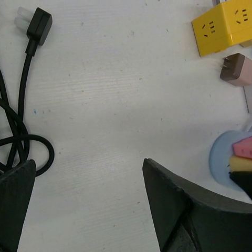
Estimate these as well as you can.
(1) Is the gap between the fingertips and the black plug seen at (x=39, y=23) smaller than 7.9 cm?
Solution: no
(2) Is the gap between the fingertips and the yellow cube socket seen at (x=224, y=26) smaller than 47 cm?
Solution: yes
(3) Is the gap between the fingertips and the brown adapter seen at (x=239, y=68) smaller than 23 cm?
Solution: no
